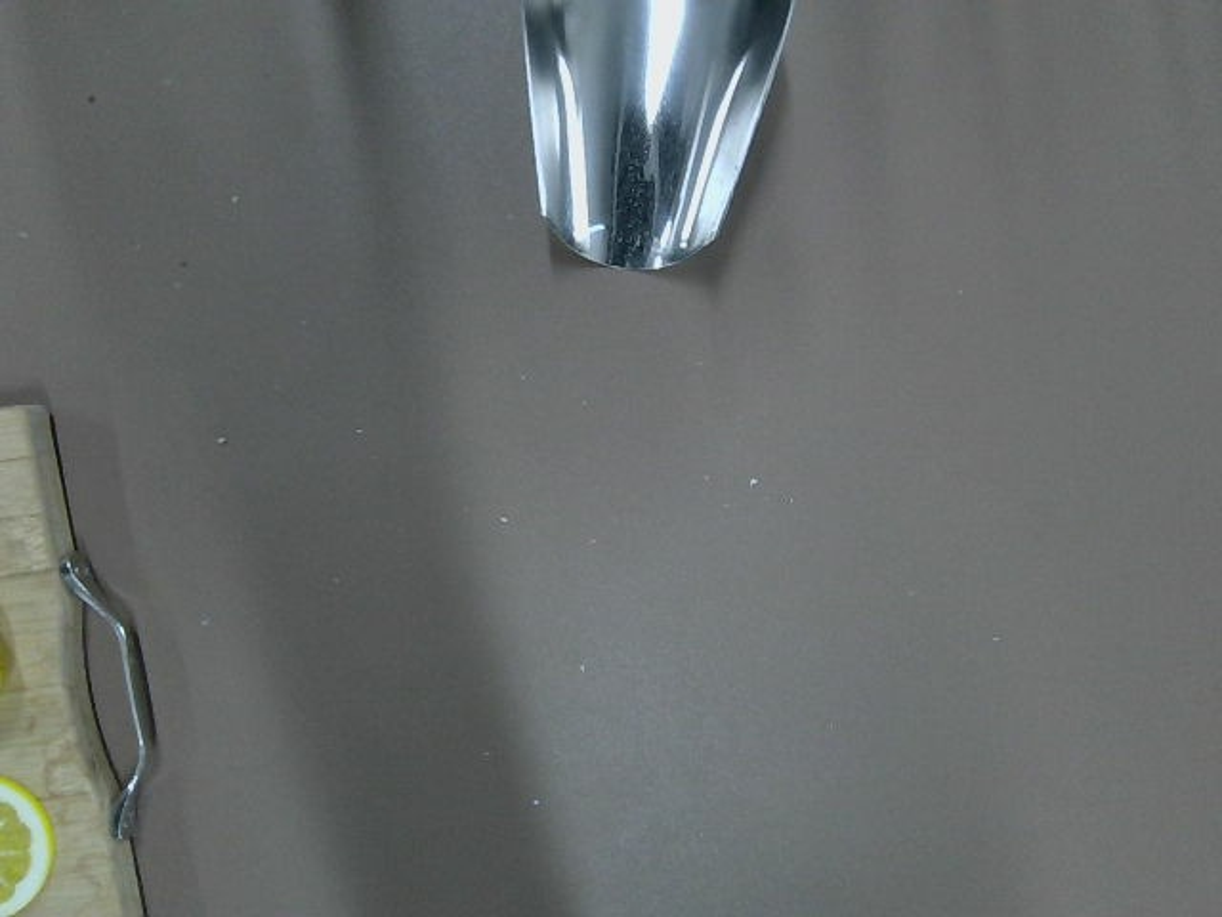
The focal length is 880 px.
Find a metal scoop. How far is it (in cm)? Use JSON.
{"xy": [646, 86], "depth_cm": 32.1}
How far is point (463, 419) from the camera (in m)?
0.355
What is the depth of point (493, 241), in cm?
35.1
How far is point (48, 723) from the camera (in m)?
0.343
